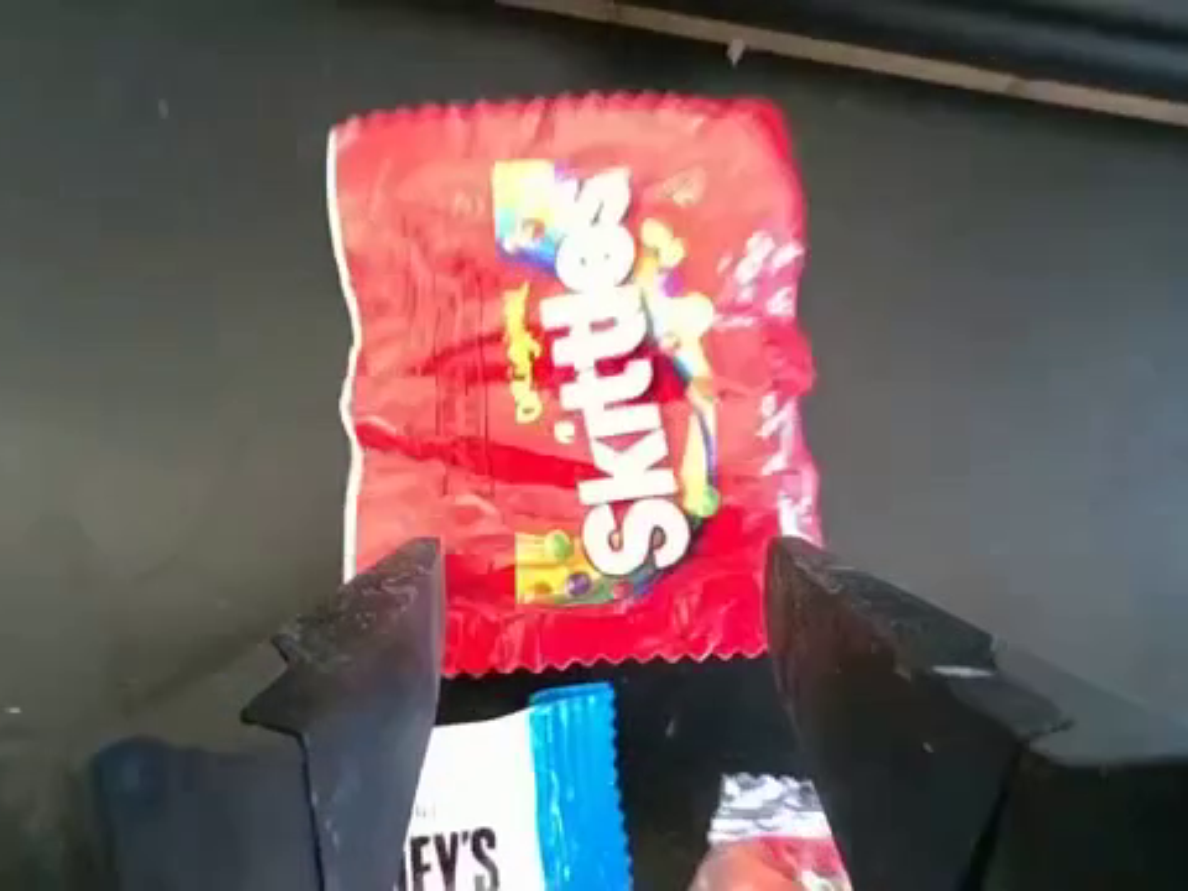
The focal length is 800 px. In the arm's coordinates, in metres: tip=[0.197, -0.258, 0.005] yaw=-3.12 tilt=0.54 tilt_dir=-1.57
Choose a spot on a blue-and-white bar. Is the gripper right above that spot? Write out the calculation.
Blue-and-white bar: pixel (486, 830)
Going straight down, the gripper lands at: (602, 575)
Offset right in the image ≈ -0.016 m
Offset up in the image ≈ -0.036 m
Image right, in the arm's axes = (cos(yaw), sin(yaw)) = (cos(-3.12), sin(-3.12)) = (-1.000, -0.022)
Image up, in the arm's axes = (-sin(yaw), cos(yaw)) = (0.022, -1.000)
Move = offset right · image right + offset up · image up = -0.016 · (-1.000, -0.022) + (-0.036) · (0.022, -1.000) = (0.015, 0.036) m
Target = tip + move = (0.197, -0.258) + (0.015, 0.036) = (0.212, -0.222) m
Length of the move = √(0.015² + 0.036²) = 0.039 m
Lined up (within 0.02 m)? 0.039 ≥ 0.02, so no
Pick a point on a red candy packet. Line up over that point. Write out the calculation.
Red candy packet: pixel (572, 372)
Going straight down, the gripper lands at: (602, 575)
Offset right in the image ≈ -0.004 m
Offset up in the image ≈ 0.029 m
Image right, in the arm's axes = (cos(yaw), sin(yaw)) = (cos(-3.12), sin(-3.12)) = (-1.000, -0.022)
Image up, in the arm's axes = (-sin(yaw), cos(yaw)) = (0.022, -1.000)
Move = offset right · image right + offset up · image up = -0.004 · (-1.000, -0.022) + 0.029 · (0.022, -1.000) = (0.005, -0.029) m
Target = tip + move = (0.197, -0.258) + (0.005, -0.029) = (0.202, -0.287) m
Length of the move = √(0.005² + (-0.029)²) = 0.029 m
Lined up already (within 0.02 m)? 0.029 ≥ 0.02, so no
